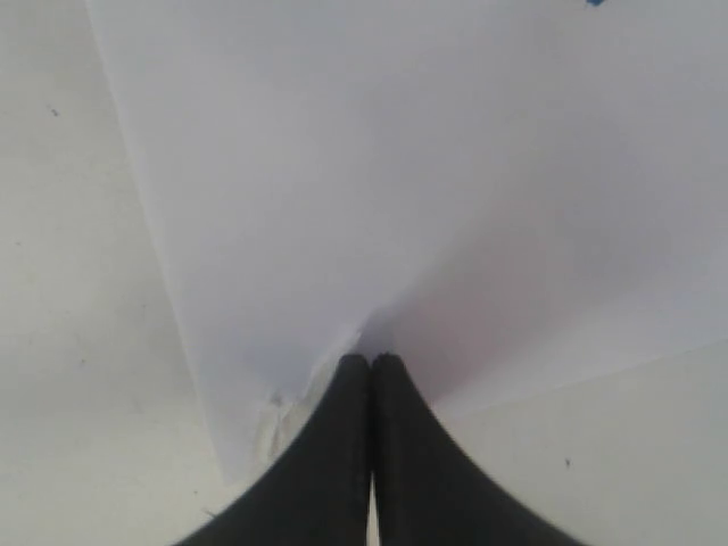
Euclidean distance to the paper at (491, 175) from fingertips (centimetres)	5.5
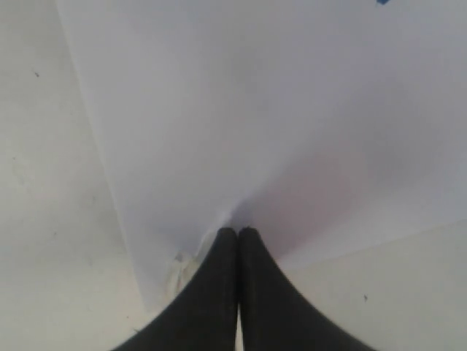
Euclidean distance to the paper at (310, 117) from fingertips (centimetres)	5.3
